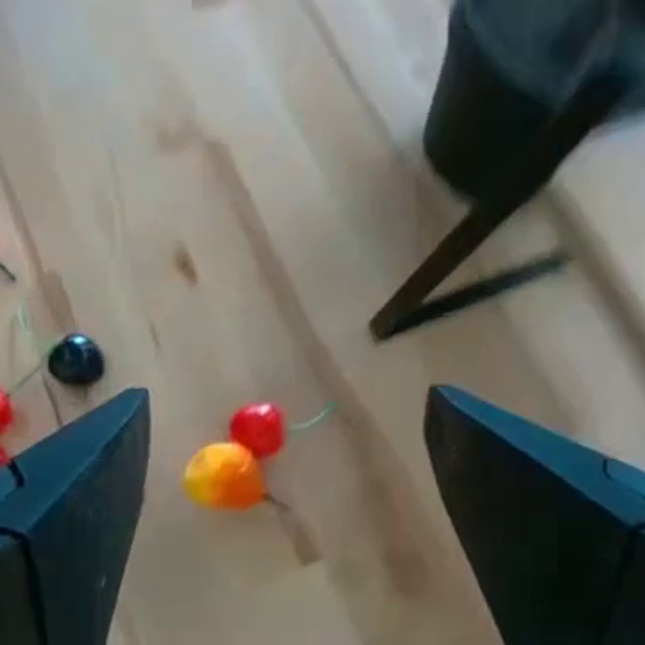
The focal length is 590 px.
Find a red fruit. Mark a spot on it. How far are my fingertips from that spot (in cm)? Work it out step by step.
Where the fingertips would meet: pixel (301, 420), depth ≈ 10.9 cm
Red fruit: pixel (258, 418), depth ≈ 25.8 cm
Ahead = object depth - fingertip depth = 25.8 - 10.9 = 14.9 cm
Right of the fingertips ≈ -0.4 cm
Down from the fingertips ≈ 2.5 cm
Distance = sqrt(ahead^2 + right^2 + down^2) = sqrt(14.9^2 + (-0.4)^2 + 2.5^2) = 15.1 cm
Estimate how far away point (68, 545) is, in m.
0.07
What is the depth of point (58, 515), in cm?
6.7
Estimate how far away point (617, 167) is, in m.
0.16
